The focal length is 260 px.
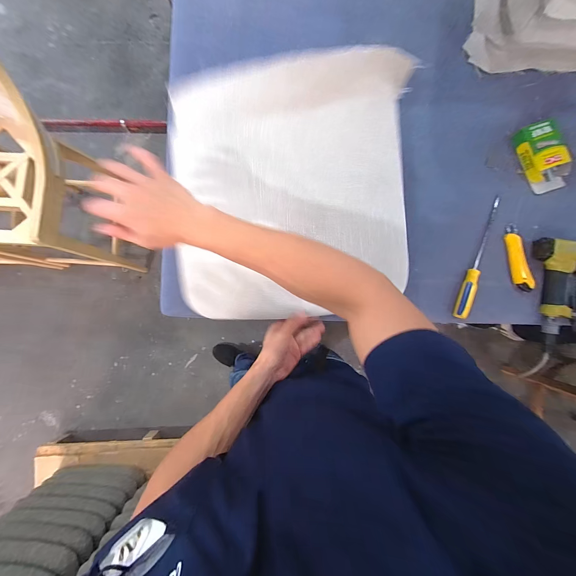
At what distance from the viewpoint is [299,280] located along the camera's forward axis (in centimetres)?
30.4

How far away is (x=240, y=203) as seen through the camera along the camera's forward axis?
494mm

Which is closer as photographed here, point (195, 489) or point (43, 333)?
point (195, 489)

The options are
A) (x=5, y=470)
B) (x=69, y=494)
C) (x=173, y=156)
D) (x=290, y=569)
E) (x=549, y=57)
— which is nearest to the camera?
(x=290, y=569)

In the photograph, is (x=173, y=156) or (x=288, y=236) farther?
(x=173, y=156)

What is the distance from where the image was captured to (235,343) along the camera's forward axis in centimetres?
131.1

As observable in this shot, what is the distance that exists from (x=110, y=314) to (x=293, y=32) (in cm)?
140.9

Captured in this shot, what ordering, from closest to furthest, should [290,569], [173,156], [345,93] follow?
1. [290,569]
2. [345,93]
3. [173,156]

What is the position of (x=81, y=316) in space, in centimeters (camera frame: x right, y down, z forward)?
(-106.4, 14.6, 133.7)

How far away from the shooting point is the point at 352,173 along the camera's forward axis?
1.536ft

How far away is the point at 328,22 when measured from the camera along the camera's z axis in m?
0.626

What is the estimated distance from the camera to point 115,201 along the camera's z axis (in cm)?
32.6

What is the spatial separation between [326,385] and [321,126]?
1.443ft

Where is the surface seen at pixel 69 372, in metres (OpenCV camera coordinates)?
(-1.129, 0.438, 1.339)

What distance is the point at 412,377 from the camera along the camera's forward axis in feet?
0.771

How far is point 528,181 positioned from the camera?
2.092ft

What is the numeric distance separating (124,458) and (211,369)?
0.531m

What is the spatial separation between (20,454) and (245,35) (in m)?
2.042

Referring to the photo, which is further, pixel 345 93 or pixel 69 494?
pixel 69 494

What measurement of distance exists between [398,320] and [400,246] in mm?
259

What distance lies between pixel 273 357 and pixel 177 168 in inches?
16.32

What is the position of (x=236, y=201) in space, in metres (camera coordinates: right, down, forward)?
(-0.098, -0.165, 0.495)

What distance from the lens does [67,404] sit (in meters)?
1.316
